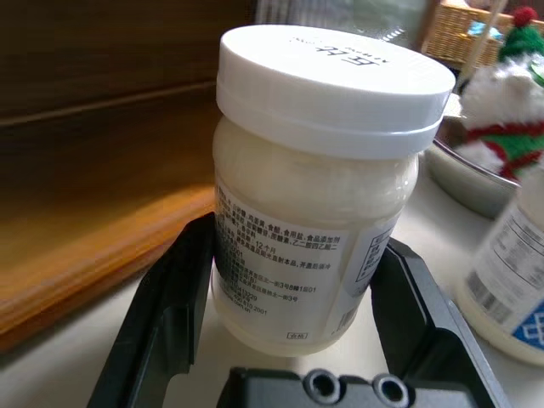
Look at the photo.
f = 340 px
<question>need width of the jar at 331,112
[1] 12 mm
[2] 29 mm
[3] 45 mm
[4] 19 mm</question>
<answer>[3] 45 mm</answer>
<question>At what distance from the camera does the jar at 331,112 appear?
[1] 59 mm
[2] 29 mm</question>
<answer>[1] 59 mm</answer>
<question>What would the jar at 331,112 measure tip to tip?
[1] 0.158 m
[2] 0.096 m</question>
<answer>[2] 0.096 m</answer>
